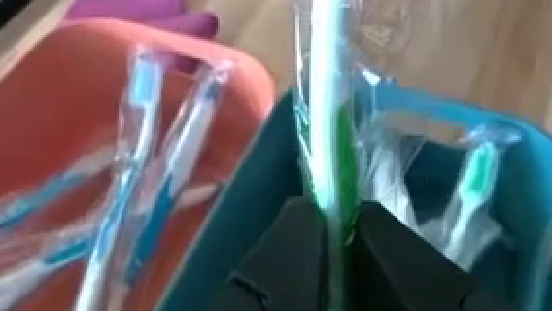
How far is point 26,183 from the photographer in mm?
371

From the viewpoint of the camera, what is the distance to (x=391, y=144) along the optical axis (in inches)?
12.80

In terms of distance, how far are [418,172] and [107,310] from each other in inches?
6.74

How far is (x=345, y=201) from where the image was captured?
0.100m

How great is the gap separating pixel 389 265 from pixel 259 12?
0.446 meters

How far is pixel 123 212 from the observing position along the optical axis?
0.318 metres

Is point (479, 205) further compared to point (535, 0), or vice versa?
point (535, 0)

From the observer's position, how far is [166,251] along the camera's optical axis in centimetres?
34.8

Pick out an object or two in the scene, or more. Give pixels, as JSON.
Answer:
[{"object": "green toothbrush", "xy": [343, 8]}]

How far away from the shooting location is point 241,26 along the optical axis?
495 millimetres

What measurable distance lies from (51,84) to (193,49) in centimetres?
8.9

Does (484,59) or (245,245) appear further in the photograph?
(484,59)

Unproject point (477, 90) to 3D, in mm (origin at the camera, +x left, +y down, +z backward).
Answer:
(-140, -45, -436)

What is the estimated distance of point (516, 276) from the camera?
32.1 cm

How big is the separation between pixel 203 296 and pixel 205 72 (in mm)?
140

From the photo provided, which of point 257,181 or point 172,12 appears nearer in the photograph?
point 257,181

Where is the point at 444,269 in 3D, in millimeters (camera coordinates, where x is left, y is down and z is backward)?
(-21, 14, -79)

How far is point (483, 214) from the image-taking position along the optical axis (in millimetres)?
303
